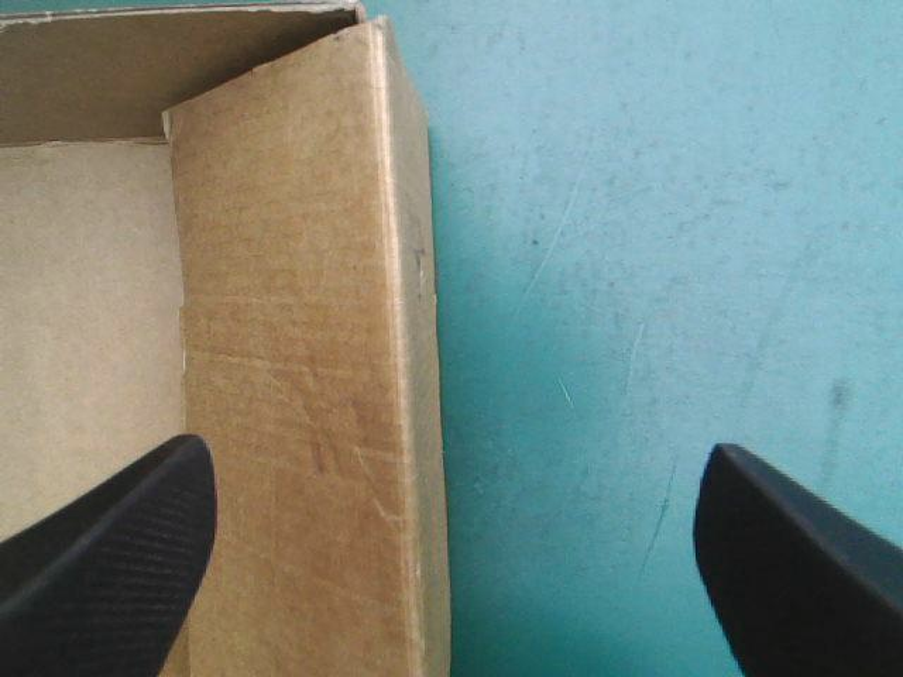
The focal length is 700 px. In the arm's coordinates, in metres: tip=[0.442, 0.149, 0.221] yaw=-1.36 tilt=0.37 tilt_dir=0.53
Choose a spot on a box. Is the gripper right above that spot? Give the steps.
Box: at (217, 232)
Going straight down, the gripper lands at: (495, 391)
Offset right in the image: about -0.074 m
Offset up in the image: about 0.050 m
Image right, in the arm's axes = (cos(yaw), sin(yaw)) = (cos(-1.36), sin(-1.36)) = (0.209, -0.978)
Image up, in the arm's axes = (-sin(yaw), cos(yaw)) = (0.978, 0.209)
Move = offset right * image right + offset up * image up = -0.074 * (0.209, -0.978) + 0.050 * (0.978, 0.209) = (0.033, 0.083) m
New position = tip + move = (0.442, 0.149) + (0.033, 0.083) = (0.475, 0.232) m
Distance to move = sqrt(0.033^2 + 0.083^2) = 0.089 m
Lined up (within 0.02 m)? 0.089 >= 0.02, so no
